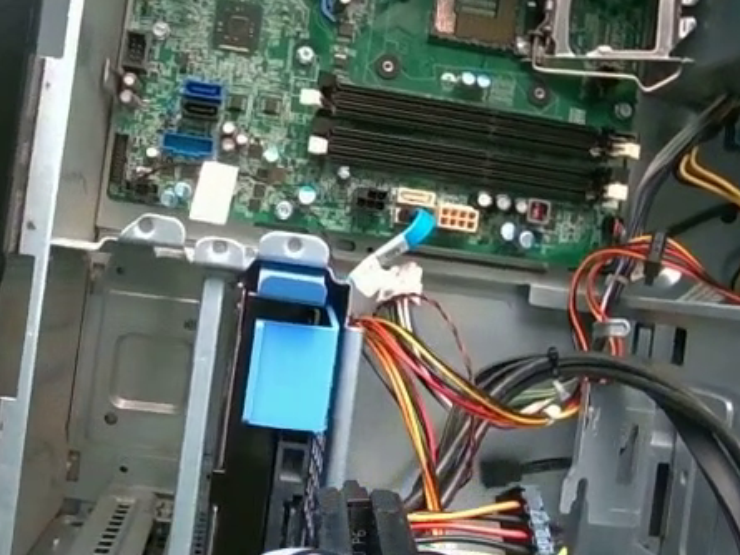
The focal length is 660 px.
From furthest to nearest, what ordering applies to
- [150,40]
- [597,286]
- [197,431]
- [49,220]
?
[597,286] → [150,40] → [197,431] → [49,220]

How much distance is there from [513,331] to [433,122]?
111mm

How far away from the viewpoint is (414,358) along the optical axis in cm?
26.5

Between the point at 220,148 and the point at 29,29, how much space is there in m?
0.156

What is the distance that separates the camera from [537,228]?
32.1cm

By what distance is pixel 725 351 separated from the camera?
25.3 centimetres

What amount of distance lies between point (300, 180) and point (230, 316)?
0.474 feet

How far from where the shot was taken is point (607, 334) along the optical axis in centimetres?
30.0

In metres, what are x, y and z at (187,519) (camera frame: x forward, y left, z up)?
(0.161, 0.045, -0.060)

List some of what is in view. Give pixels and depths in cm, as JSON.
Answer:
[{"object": "disk", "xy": [288, 407], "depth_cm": 16.1}]

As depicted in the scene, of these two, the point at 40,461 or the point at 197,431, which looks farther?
the point at 40,461

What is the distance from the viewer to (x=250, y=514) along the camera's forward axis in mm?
164

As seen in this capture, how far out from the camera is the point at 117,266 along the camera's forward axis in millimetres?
298

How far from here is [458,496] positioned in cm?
33.2

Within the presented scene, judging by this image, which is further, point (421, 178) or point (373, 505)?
point (421, 178)

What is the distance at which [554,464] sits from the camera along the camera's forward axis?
1.091 ft

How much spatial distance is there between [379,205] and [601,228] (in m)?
0.112

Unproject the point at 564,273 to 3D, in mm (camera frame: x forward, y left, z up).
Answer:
(334, -96, 2)
